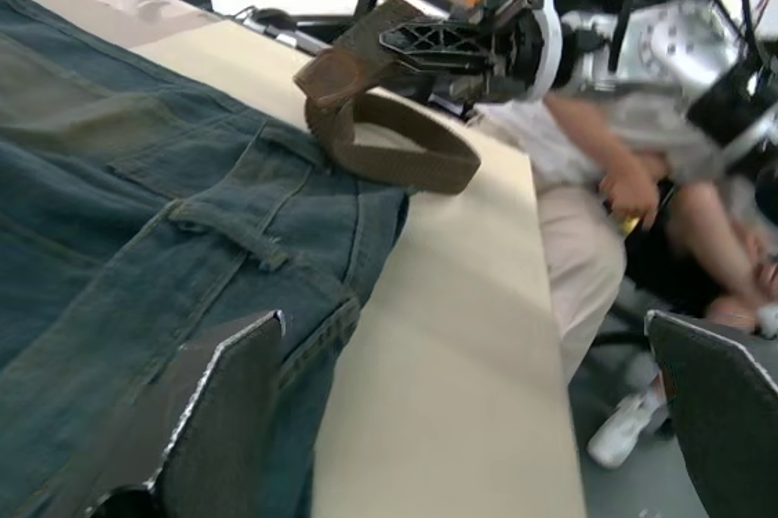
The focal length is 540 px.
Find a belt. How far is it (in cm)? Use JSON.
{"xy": [338, 76], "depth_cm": 35.1}
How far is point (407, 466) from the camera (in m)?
0.23
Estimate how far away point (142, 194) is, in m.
0.29
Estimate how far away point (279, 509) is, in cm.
18.0
